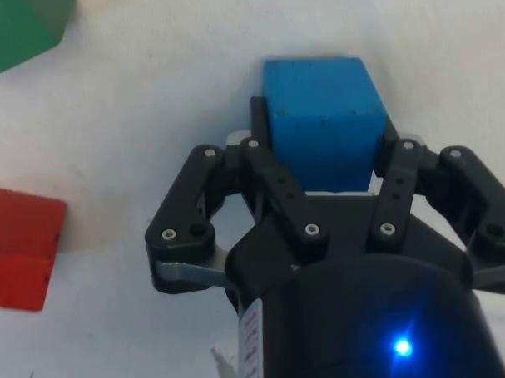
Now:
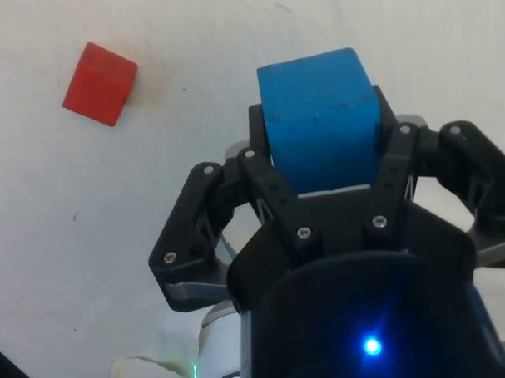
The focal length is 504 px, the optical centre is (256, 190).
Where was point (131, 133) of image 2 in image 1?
[81, 282]
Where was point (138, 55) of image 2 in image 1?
[63, 188]
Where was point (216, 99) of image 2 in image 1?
hidden
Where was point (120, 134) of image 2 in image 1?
[64, 286]
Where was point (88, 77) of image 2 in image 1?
out of view
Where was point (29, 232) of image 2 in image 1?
out of view
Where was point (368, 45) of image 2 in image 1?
[439, 120]
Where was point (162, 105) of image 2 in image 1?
[119, 244]
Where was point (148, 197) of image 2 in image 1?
[125, 346]
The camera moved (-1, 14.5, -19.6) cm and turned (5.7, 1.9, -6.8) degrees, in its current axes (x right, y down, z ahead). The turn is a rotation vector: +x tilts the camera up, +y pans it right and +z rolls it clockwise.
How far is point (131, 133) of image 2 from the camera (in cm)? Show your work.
Match in image 1: (81, 282)
Lens distortion: small
With the camera's turn undone = (81, 282) rotated by (-5.7, -1.9, 6.8) degrees = (45, 313)
Shift in y = 313 - 133 = 180 px
Pixels from centre = 313 - 190 = 123 px
Depth = (focal length · move down - pixels from centre · move ahead) / shift = (504 · 14.5 - 123 · (-19.6)) / 180 = (7308 - (-2410.8)) / 180 = 9718.8 / 180 = 54.0 cm
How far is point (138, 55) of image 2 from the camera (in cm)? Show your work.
Match in image 1: (63, 188)
Lens distortion: small
With the camera's turn undone = (63, 188) rotated by (-5.7, -1.9, 6.8) degrees = (42, 214)
Shift in y = 214 - 55 = 159 px
Pixels from centre = 214 - 190 = 24 px
Depth = (focal length · move down - pixels from centre · move ahead) / shift = (504 · 14.5 - 24 · (-19.6)) / 159 = (7308 - (-470.4)) / 159 = 7778.4 / 159 = 48.9 cm
